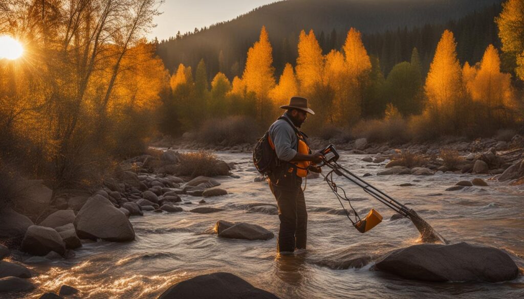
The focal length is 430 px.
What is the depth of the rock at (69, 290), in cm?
493.4
